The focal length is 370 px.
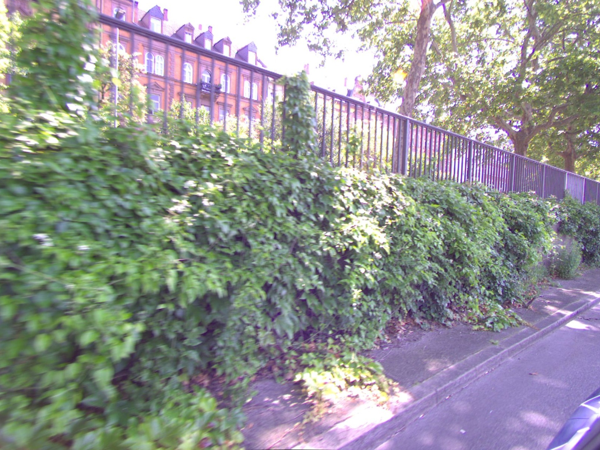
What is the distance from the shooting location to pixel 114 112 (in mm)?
2140

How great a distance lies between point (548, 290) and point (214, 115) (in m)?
7.07

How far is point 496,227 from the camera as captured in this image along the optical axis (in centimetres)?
537

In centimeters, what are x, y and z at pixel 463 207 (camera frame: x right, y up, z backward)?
(222, 23, -510)

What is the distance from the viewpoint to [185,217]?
8.09 feet

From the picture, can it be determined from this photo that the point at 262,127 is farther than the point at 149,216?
Yes

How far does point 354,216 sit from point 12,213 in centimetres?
274

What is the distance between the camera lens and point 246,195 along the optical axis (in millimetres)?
2773

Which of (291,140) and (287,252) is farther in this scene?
(291,140)

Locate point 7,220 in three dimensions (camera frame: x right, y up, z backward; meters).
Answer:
(-1.28, 0.02, -1.61)

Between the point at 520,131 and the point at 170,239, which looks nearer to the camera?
the point at 170,239

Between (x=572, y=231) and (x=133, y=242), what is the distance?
11.1m

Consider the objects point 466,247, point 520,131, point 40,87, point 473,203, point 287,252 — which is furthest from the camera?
point 520,131

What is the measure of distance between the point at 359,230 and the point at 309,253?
600mm

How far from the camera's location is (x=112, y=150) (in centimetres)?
215

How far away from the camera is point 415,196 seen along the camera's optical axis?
4663 millimetres

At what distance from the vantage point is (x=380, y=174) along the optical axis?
436cm

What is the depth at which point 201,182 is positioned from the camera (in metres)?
2.68

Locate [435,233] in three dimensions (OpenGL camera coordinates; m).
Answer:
(1.55, -0.09, -4.29)

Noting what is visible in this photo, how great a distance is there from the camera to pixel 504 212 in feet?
19.7

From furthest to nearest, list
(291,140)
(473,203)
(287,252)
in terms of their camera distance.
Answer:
(473,203)
(291,140)
(287,252)

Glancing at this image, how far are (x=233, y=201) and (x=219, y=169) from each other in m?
0.29

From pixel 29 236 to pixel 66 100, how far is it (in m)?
1.11
